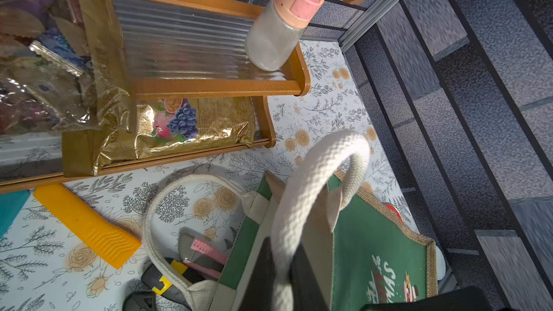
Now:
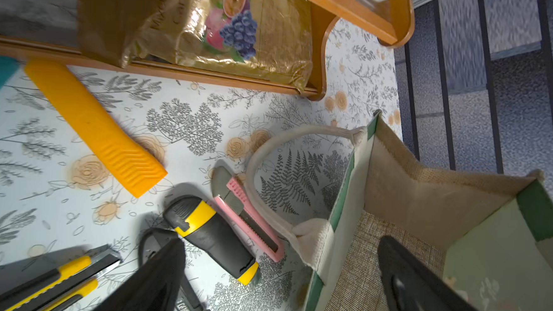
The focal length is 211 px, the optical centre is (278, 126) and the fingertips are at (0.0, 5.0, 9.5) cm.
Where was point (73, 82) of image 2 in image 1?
[66, 193]
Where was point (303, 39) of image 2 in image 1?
[238, 107]
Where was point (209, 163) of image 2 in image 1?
[179, 227]
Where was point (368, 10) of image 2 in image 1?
[264, 81]
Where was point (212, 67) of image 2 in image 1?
[165, 152]
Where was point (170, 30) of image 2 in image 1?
[126, 138]
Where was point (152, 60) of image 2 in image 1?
[117, 162]
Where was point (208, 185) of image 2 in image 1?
[177, 247]
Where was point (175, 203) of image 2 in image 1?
[149, 267]
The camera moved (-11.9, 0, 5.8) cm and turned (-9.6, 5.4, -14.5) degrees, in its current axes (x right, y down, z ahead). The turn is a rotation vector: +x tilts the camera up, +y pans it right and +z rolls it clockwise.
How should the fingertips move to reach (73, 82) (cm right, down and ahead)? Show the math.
In image 1: (66, 193)
Lens distortion: small
Corrected for the turn = (66, 193) rotated by (9.6, -5.4, 14.5) degrees = (20, 99)
Parallax in x = 20 − 73 = -53 px
Pixels from centre = 20 − 278 = -258 px
Depth = (focal length × move right − pixels from centre × move ahead) ÷ parallax = (211 × (-11.9) − (-258) × 5.8) ÷ (-53) = (-2510.9 − (-1496.4)) ÷ (-53) = -1014.5 ÷ (-53) = 19.1 cm
Right of the camera ≈ -18.7 cm
Down from the camera ≈ -3.8 cm
From the fingertips = (right, down, depth) − fingertips = (-18.7, -3.8, 19.1) − (0.0, 5.0, 9.5) = (-18.7, -8.8, 9.6) cm
Between the fingers? no
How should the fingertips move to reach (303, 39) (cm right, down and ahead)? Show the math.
In image 1: (238, 107)
Lens distortion: small
Corrected for the turn = (238, 107) rotated by (9.6, -5.4, 14.5) degrees = (226, 57)
Parallax in x = 226 − 303 = -77 px
Pixels from centre = 226 − 278 = -52 px
Depth = (focal length × move right − pixels from centre × move ahead) ÷ parallax = (211 × (-11.9) − (-52) × 5.8) ÷ (-77) = (-2510.9 − (-301.6)) ÷ (-77) = -2209.3 ÷ (-77) = 28.7 cm
Right of the camera ≈ 3.4 cm
Down from the camera ≈ -11.1 cm
From the fingertips = (right, down, depth) − fingertips = (3.4, -11.1, 28.7) − (0.0, 5.0, 9.5) = (3.4, -16.1, 19.2) cm
Between the fingers? no
